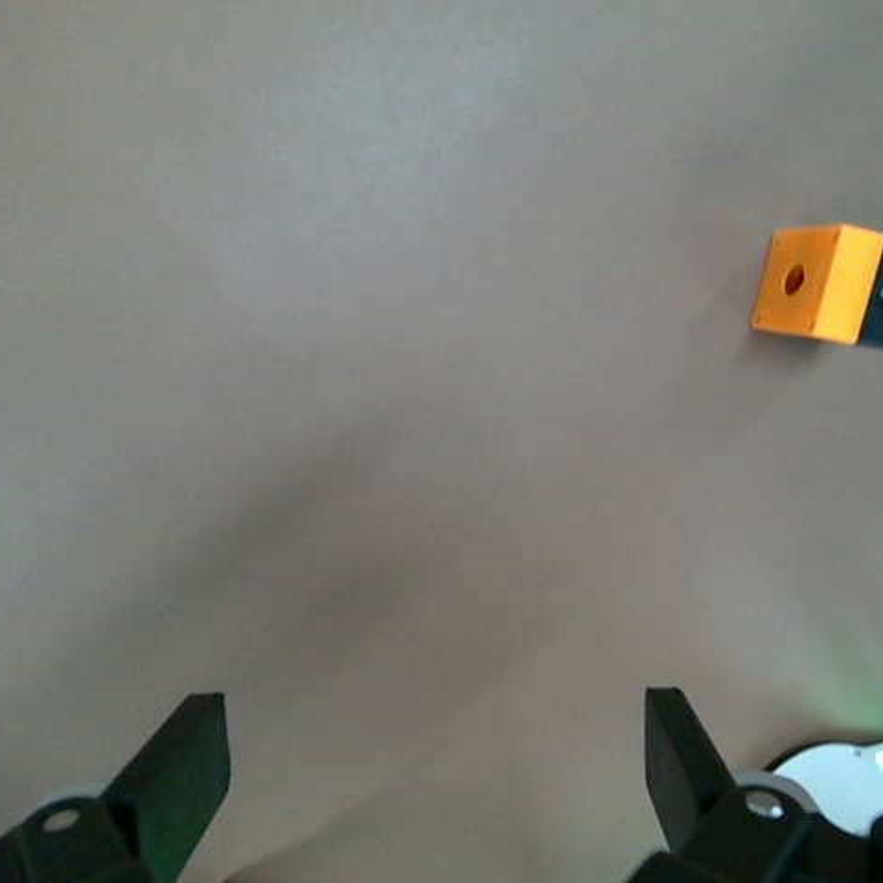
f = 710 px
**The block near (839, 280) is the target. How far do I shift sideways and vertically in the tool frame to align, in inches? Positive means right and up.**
+9.6, +5.1

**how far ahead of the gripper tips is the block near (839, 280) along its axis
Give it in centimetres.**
30.5

